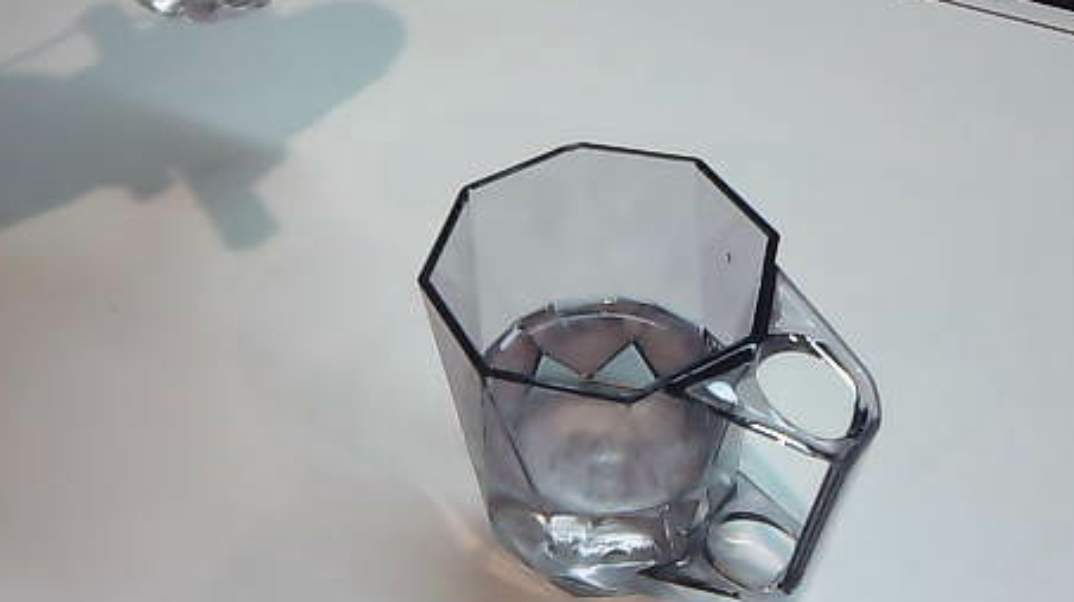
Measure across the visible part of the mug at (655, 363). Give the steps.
Actual size ≈ 12.6 cm
Endpoints: (592, 146), (724, 596)
Size in pixels = √((724 - 592)² + (596 - 146)²) = 469 px
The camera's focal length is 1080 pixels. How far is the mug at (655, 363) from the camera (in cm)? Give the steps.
Depth = focal length · actual size / size in pixels = 1080 · 12.6 / 469 = 29.0 cm
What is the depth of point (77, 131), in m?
0.456
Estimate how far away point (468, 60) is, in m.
0.471
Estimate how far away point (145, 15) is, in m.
0.512
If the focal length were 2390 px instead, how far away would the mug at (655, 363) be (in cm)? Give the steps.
Depth = focal length · actual size / size in pixels = 2390 · 12.6 / 469 = 64.2 cm
